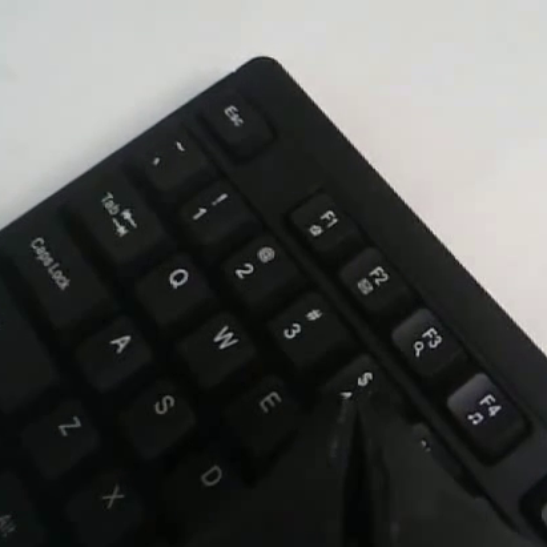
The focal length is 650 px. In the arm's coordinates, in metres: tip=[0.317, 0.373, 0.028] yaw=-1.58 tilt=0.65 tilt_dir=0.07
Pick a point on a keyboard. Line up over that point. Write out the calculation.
Keyboard: at (129, 349)
Spot straight below the gripper: (358, 479)
Gap right in the image ~ -0.052 m
Gap up in the image ~ 0.028 m
Image right, in the arm's axes = (cos(yaw), sin(yaw)) = (cos(-1.58), sin(-1.58)) = (-0.009, -1.000)
Image up, in the arm's axes = (-sin(yaw), cos(yaw)) = (1.000, -0.009)
Move = gap right * image right + gap up * image up = -0.052 * (-0.009, -1.000) + 0.028 * (1.000, -0.009) = (0.028, 0.052) m
New position = tip + move = (0.317, 0.373) + (0.028, 0.052) = (0.345, 0.425) m
Distance to move = sqrt(0.028**2 + 0.052**2) = 0.059 m
Lined up before moving (within 0.02 m)? 0.059 >= 0.02, so no
